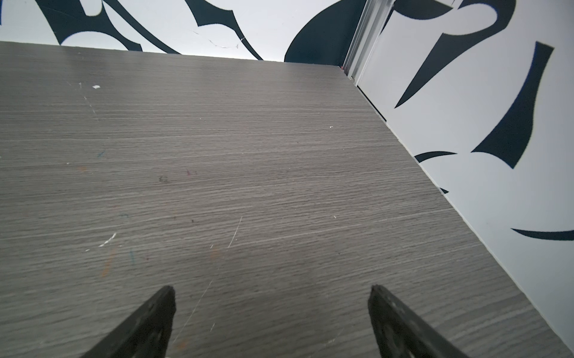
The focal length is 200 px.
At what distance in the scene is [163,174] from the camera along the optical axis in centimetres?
19.4

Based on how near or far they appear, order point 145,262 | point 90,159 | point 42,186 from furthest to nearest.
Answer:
point 90,159, point 42,186, point 145,262

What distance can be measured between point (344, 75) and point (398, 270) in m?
0.354

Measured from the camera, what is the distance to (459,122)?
10.66 inches

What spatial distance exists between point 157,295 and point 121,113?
0.232 m

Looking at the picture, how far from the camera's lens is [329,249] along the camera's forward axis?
0.173 metres

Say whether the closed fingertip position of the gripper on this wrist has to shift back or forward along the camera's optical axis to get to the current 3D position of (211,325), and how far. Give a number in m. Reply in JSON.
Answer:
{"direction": "forward", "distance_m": 0.035}

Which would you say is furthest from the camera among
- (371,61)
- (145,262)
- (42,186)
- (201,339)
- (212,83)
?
(371,61)

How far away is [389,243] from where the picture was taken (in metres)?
0.186

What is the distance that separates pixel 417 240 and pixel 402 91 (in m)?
0.271

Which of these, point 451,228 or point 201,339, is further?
point 451,228

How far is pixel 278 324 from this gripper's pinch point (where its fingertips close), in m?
0.057

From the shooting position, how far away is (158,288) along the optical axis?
0.137 metres

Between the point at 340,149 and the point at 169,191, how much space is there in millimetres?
201

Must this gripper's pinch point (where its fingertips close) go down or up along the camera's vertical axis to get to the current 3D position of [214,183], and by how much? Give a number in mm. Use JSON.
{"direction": "up", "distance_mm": 48}

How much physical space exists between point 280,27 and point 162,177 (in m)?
0.350

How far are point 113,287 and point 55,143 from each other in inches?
6.35

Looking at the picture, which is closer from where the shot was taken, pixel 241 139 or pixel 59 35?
pixel 241 139

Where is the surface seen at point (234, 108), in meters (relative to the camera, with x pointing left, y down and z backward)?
(0.055, -0.095, -0.279)

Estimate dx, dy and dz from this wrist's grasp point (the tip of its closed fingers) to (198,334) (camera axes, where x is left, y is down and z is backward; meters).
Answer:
(0.046, 0.039, -0.031)

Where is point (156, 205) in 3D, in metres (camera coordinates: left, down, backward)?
(0.101, 0.020, -0.173)

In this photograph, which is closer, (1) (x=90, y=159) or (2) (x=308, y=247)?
(2) (x=308, y=247)

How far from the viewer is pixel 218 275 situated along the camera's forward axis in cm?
14.7

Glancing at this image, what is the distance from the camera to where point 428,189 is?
0.779 ft

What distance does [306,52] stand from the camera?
1.375 feet

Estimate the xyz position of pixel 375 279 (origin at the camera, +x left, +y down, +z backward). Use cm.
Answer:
(-8.2, 7.5, -16.3)

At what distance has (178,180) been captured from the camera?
0.631 ft
